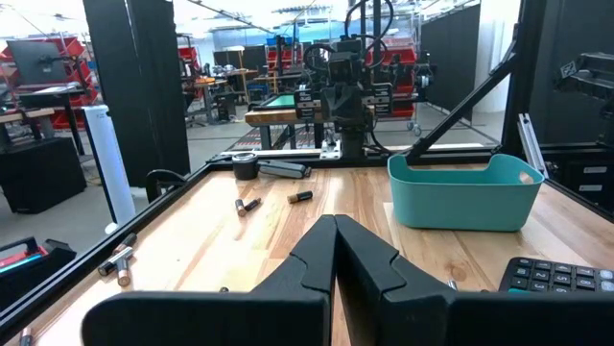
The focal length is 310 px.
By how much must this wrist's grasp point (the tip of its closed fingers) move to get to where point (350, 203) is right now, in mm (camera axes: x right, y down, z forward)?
(66, 31, 464)

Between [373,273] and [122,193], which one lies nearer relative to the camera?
[373,273]

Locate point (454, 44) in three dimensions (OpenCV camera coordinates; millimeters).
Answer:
(1943, -1752, 4127)

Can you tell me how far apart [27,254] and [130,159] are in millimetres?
1813

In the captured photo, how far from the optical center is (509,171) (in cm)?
51.0

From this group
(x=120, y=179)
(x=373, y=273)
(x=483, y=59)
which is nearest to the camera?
(x=373, y=273)

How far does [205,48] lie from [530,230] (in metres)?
5.481

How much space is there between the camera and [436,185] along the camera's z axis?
1.392 feet

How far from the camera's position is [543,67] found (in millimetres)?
1821

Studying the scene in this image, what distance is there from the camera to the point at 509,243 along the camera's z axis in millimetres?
414

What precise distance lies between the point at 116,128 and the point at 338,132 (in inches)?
113.36

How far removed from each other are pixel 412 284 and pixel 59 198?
12.617 feet

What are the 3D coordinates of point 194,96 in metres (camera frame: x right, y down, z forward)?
(-1.866, -1.286, 5.035)

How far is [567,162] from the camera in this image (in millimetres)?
698

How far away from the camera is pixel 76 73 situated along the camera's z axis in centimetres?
395.8

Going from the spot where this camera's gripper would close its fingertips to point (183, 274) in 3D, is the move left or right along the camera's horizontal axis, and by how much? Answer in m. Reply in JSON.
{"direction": "left", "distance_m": 0.174}

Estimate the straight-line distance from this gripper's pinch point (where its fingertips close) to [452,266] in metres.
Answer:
0.331

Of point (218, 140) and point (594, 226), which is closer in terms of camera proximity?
point (594, 226)

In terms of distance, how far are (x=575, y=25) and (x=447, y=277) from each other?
81.71 inches

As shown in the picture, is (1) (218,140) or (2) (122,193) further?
(1) (218,140)

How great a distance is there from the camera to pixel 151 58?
9.166 ft

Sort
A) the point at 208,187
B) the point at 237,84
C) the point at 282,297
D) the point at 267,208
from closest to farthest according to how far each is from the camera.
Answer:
the point at 282,297 → the point at 267,208 → the point at 208,187 → the point at 237,84

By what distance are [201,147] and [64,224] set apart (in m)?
2.090

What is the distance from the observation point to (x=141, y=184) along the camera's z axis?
3.119 metres

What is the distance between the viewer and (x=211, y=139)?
4801 millimetres

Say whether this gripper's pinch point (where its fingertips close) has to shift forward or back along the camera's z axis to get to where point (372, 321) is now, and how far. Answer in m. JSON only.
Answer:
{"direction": "back", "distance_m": 0.044}

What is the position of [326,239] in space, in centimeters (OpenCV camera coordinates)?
(0.5, 1.7, 8.3)
